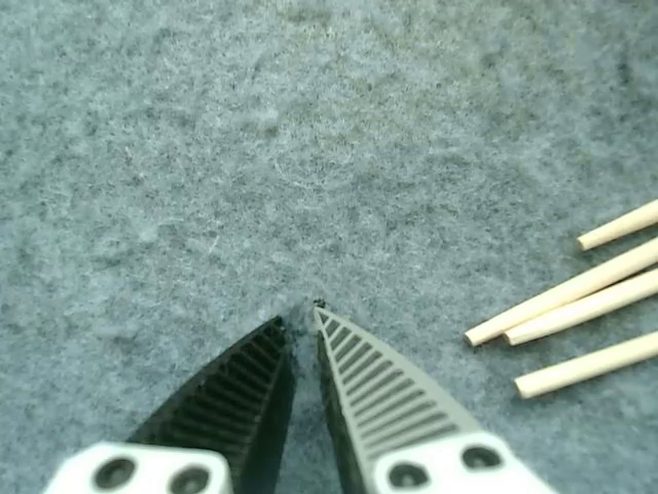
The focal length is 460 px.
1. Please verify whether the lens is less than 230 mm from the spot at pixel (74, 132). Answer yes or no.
yes
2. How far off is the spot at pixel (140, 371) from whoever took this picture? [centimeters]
Approximately 13.6 cm.
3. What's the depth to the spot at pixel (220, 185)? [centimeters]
Around 13.8 cm.
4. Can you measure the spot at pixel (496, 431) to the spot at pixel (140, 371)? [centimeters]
Estimated: 10.2 cm.
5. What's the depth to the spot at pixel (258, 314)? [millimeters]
About 135 mm.
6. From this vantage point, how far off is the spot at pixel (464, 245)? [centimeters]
Roughly 13.2 cm.
